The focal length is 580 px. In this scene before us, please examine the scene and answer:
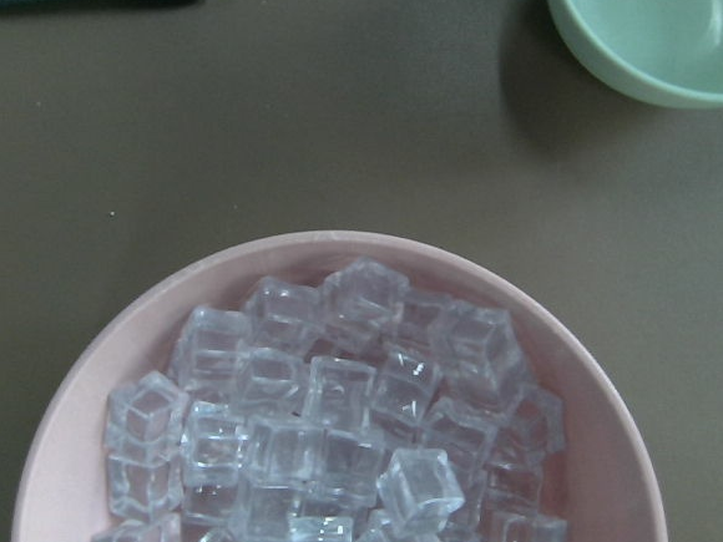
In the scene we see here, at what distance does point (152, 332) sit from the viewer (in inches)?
7.86

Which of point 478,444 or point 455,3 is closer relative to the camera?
point 478,444

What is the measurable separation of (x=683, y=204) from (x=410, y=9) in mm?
163

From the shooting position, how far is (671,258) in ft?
0.902

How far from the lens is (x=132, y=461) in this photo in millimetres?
209

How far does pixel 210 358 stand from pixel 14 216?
15.1 cm

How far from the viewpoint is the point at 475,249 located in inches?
10.94

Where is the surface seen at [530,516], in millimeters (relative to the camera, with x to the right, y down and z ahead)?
(64, 93, 219)

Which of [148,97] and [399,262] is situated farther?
[148,97]

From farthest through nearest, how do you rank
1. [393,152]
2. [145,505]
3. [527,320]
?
[393,152], [145,505], [527,320]

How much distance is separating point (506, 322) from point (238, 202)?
14.9 cm

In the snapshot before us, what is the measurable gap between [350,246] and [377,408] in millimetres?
64

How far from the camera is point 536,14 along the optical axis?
0.282m

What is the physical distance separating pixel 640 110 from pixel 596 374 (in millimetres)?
163

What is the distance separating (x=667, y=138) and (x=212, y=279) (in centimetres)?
22.5

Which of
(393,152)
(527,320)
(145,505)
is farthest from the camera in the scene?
(393,152)

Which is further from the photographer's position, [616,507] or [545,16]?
[545,16]

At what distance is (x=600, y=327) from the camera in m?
0.274

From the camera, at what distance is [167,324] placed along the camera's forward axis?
20.4 cm

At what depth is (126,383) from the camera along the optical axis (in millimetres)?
206

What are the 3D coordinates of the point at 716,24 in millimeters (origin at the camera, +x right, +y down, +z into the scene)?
(171, -119, 274)

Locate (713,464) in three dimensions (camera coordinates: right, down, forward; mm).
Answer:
(164, 90, 269)

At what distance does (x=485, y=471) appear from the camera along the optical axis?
216 millimetres
